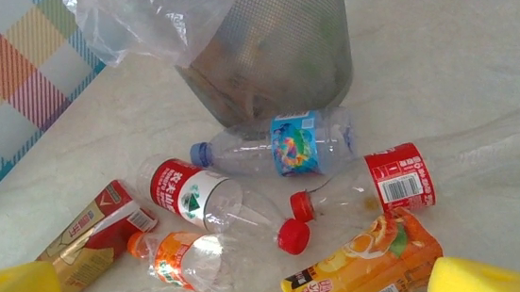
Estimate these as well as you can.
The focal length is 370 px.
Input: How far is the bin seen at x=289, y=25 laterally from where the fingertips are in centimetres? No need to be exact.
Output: 5 cm right
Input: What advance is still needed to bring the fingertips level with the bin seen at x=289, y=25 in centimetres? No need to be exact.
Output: 30 cm
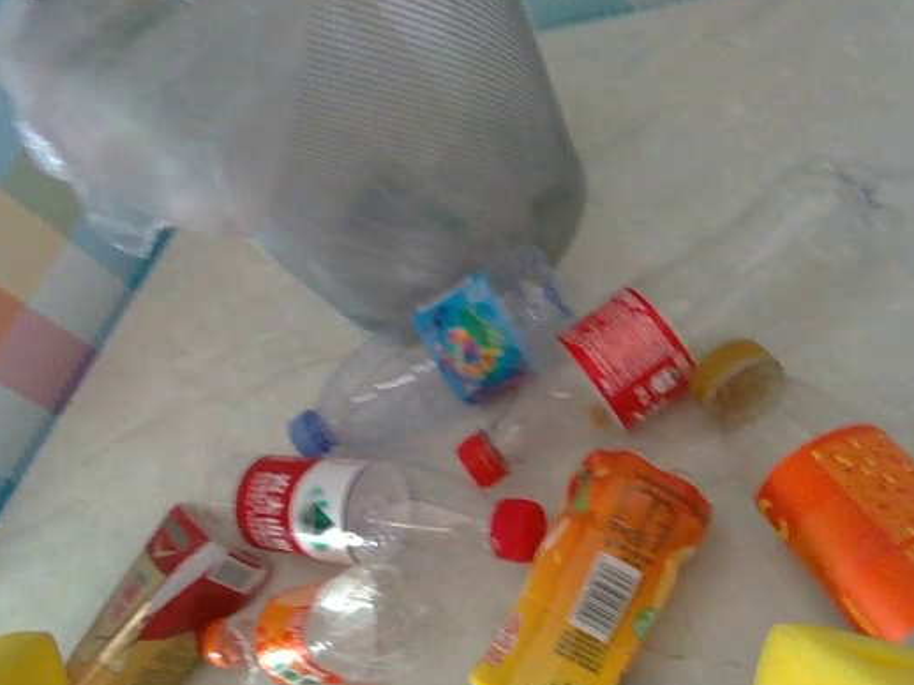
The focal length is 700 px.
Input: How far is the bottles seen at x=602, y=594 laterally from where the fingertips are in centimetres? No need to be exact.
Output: 8 cm right
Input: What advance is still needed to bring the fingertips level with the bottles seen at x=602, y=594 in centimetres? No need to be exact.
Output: 16 cm
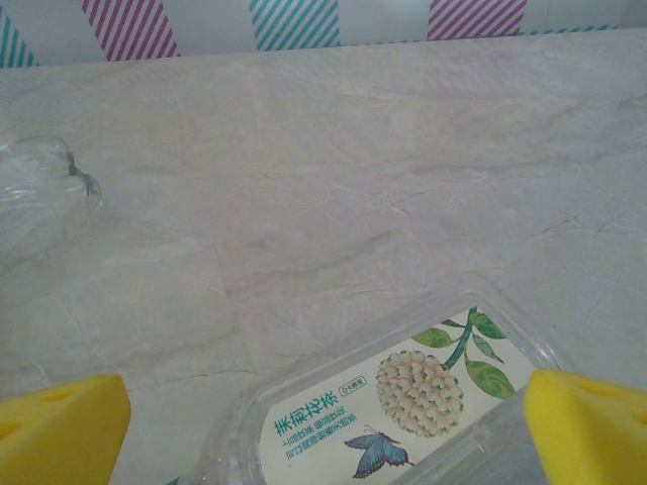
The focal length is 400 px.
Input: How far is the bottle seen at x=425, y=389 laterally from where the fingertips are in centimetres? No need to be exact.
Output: 3 cm right
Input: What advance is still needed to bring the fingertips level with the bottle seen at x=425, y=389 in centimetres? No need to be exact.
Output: 1 cm
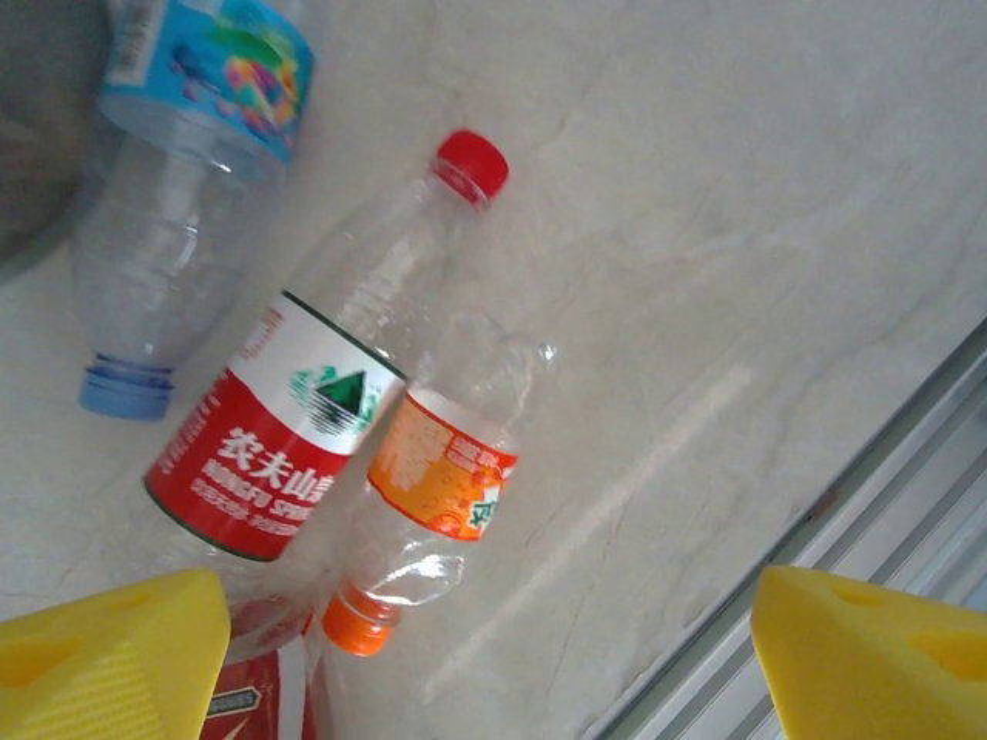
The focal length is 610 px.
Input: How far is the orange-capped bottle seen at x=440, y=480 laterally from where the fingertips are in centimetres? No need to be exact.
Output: 2 cm left
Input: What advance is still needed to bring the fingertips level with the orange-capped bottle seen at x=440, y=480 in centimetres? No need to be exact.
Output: 12 cm
